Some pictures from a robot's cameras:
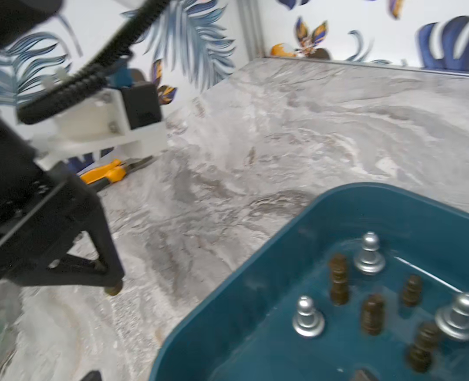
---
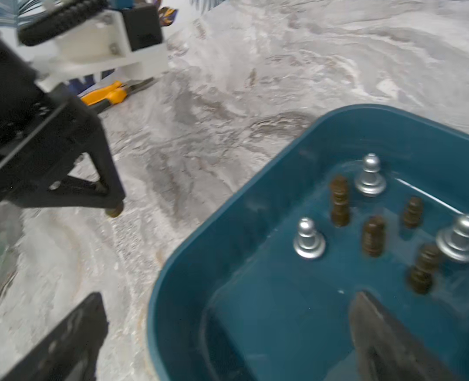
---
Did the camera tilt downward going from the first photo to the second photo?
Yes.

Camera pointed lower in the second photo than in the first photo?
Yes.

